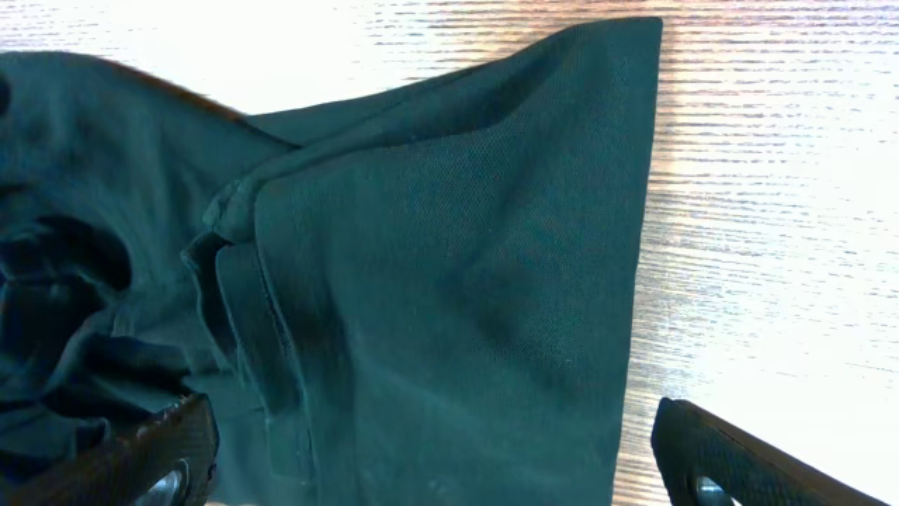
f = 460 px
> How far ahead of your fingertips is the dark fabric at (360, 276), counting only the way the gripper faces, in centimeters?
approx. 9.1 centimeters
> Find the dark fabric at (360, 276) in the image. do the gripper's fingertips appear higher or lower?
lower
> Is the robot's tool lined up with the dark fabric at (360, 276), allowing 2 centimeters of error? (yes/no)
no
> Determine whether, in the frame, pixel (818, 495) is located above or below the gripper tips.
below
